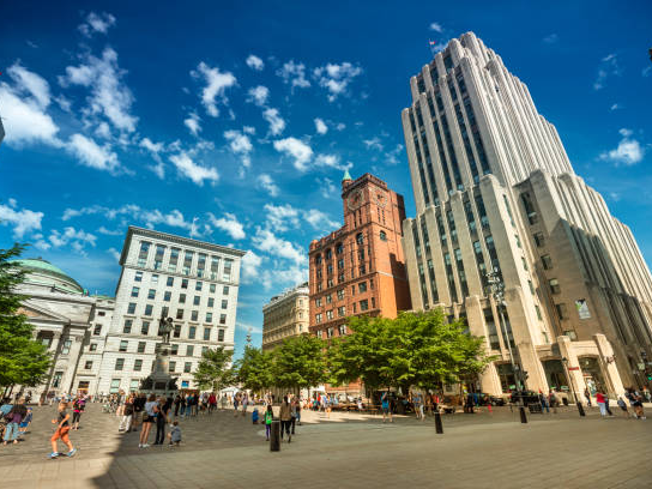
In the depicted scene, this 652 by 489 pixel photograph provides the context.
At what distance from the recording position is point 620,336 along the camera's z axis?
148 ft

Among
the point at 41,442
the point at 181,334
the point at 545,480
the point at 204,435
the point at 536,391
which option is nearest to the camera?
the point at 545,480

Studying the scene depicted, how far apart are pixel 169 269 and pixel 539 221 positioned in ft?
228

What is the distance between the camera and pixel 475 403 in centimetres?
3864

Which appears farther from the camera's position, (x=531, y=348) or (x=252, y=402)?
(x=252, y=402)

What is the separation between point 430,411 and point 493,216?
106ft

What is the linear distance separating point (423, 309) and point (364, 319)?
23.4 metres

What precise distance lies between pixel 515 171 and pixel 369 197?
26.8 m

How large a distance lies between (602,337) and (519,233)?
1752cm

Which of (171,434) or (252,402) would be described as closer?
(171,434)

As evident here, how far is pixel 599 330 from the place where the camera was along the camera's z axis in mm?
42041

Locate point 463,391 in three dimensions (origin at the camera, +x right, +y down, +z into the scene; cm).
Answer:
(1755, 1889, 4278)

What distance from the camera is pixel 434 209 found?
6033 cm

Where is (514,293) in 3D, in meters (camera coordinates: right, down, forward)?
(24.99, 6.46, 44.51)

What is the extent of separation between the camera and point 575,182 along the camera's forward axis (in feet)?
203

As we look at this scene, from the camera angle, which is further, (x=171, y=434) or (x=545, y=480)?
(x=171, y=434)

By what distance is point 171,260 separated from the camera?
7019 centimetres

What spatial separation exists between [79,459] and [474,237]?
53.9 metres

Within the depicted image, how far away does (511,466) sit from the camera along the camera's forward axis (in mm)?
8031

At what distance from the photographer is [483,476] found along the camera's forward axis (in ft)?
23.4

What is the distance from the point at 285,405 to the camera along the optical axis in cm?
1348

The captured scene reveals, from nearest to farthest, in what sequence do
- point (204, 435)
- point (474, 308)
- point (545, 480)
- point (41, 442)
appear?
point (545, 480) → point (41, 442) → point (204, 435) → point (474, 308)

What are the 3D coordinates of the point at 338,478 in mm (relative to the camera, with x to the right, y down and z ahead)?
(263, 5194, 7252)
